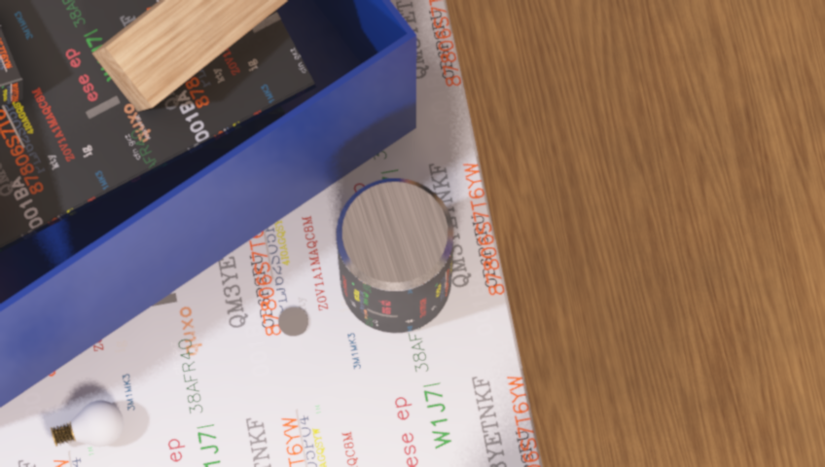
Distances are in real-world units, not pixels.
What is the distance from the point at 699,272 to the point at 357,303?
0.905 m

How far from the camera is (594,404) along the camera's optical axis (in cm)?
249.1

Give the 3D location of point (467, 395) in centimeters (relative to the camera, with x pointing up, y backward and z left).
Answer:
(-10.6, -171.0, -3.6)

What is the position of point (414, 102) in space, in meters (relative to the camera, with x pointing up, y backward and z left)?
(0.086, -1.715, -0.002)

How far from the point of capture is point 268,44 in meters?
1.656

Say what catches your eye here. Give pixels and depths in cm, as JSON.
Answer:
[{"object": "coin", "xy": [293, 321], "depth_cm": 172.2}, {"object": "can", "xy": [395, 255], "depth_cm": 162.3}]

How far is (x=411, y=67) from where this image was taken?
1649 millimetres

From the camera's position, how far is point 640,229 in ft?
8.345

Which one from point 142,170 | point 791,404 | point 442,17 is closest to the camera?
point 142,170

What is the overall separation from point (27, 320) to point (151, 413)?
0.144m

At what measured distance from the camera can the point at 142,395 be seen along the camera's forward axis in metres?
1.710

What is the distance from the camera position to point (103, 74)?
65.34 inches

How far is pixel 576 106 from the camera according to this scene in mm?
2582

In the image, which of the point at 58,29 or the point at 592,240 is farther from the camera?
the point at 592,240

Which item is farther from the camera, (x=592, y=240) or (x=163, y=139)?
(x=592, y=240)

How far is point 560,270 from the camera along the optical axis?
253.1 cm

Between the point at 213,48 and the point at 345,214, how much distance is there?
132mm

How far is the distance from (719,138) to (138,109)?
1.041m
